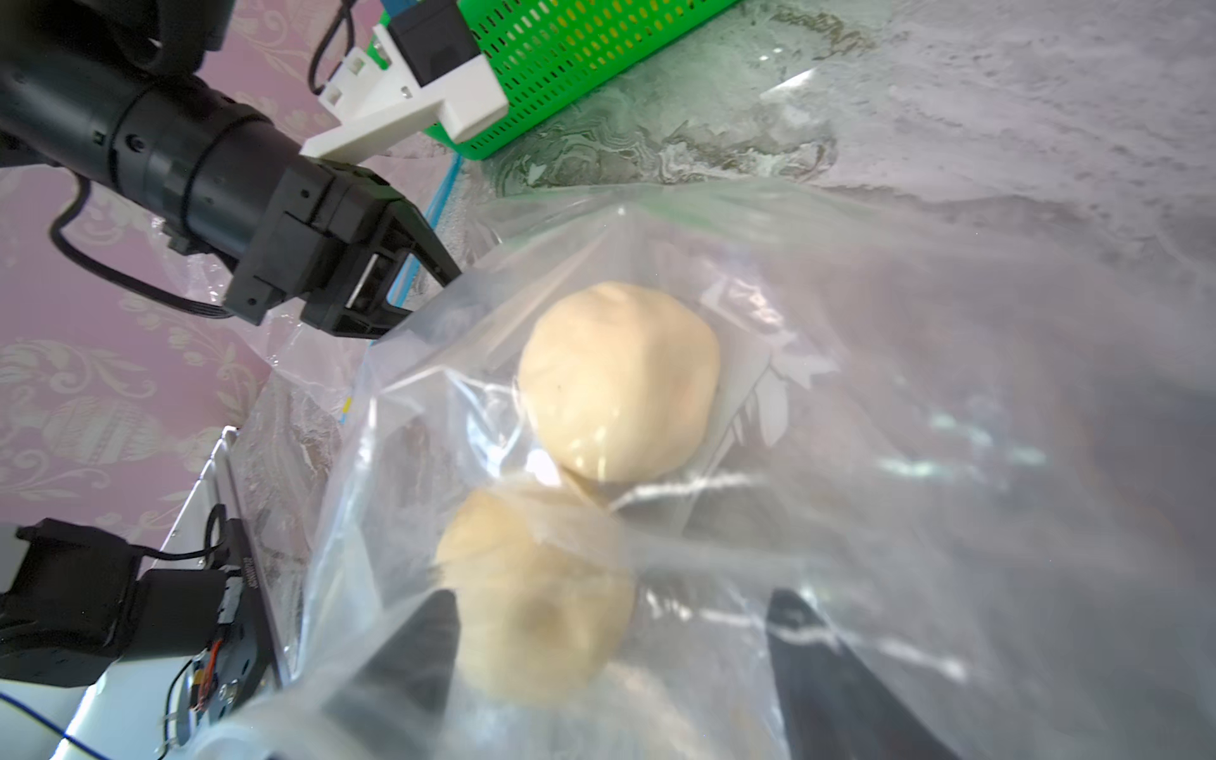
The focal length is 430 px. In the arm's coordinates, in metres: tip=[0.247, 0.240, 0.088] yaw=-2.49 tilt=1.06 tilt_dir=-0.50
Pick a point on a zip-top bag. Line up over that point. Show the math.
Zip-top bag: at (855, 330)
Going straight down, the gripper lands at: (740, 612)
Gap right in the image ≈ 0.056 m
Gap up in the image ≈ 0.088 m
Image right, in the arm's axes = (cos(yaw), sin(yaw)) = (cos(-2.49), sin(-2.49)) = (-0.795, -0.606)
Image up, in the arm's axes = (-sin(yaw), cos(yaw)) = (0.606, -0.795)
Move = gap right × image right + gap up × image up = 0.056 × (-0.795, -0.606) + 0.088 × (0.606, -0.795) = (0.009, -0.104) m
Target = tip + move = (0.247, 0.240) + (0.009, -0.104) = (0.256, 0.136) m
Length of the move = √(0.009² + (-0.104)²) = 0.104 m
Lined up before moving (within 0.02 m)? 0.104 ≥ 0.02, so no
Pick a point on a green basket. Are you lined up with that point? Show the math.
Green basket: at (559, 65)
Going straight down, the gripper lands at: (740, 612)
Gap right in the image ≈ -0.070 m
Gap up in the image ≈ 0.310 m
Image right, in the arm's axes = (cos(yaw), sin(yaw)) = (cos(-2.49), sin(-2.49)) = (-0.795, -0.606)
Image up, in the arm's axes = (-sin(yaw), cos(yaw)) = (0.606, -0.795)
Move = gap right × image right + gap up × image up = -0.070 × (-0.795, -0.606) + 0.310 × (0.606, -0.795) = (0.244, -0.204) m
Target = tip + move = (0.247, 0.240) + (0.244, -0.204) = (0.491, 0.036) m
Length of the move = √(0.244² + (-0.204)²) = 0.318 m
Lined up (within 0.02 m)? 0.318 ≥ 0.02, so no
